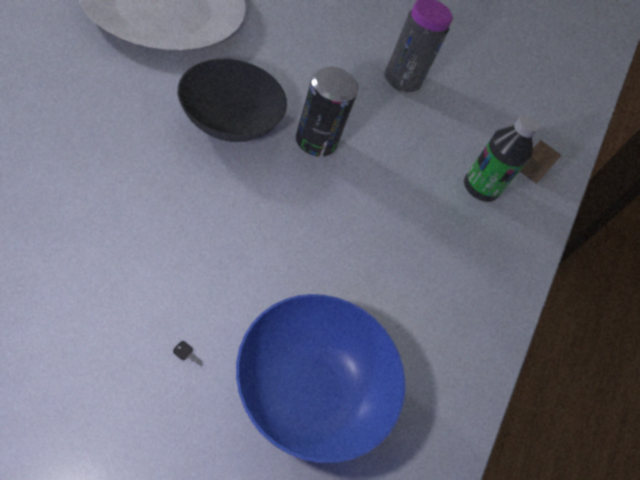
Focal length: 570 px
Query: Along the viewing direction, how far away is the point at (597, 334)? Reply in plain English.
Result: Estimated at 189.9 cm.
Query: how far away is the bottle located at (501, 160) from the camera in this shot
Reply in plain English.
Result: 81.5 cm, roughly.
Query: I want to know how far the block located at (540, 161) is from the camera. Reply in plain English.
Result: I'd say 91.4 cm.
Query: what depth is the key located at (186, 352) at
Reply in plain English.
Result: About 64.2 cm from the camera.
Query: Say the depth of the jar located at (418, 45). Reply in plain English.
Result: Approximately 90.1 cm.
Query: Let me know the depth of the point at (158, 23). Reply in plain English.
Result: Roughly 92.9 cm.
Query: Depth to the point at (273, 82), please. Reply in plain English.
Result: Close to 85.5 cm.
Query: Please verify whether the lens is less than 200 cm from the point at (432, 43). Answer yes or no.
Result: yes
